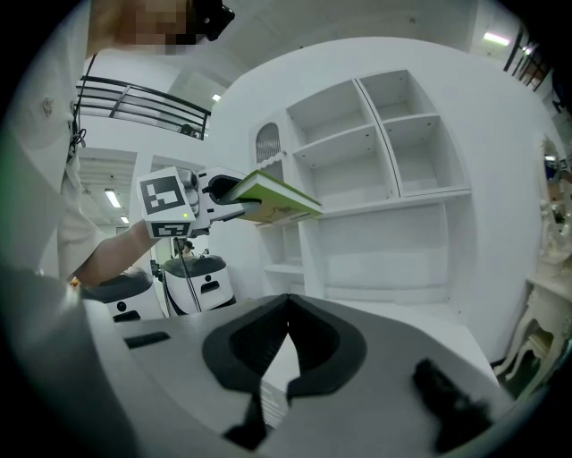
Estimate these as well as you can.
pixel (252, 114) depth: 1.172 m
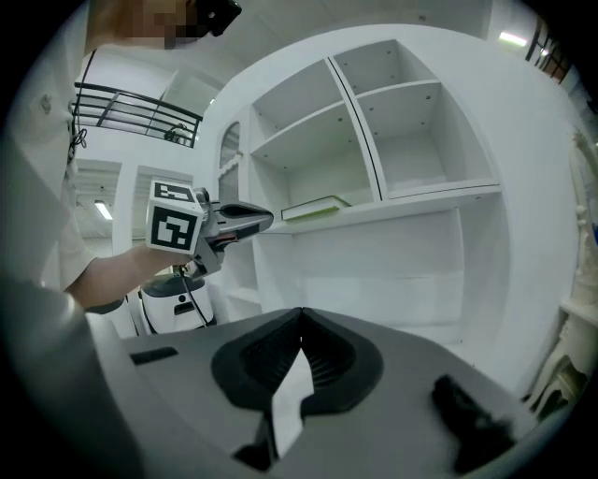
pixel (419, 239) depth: 0.414 m
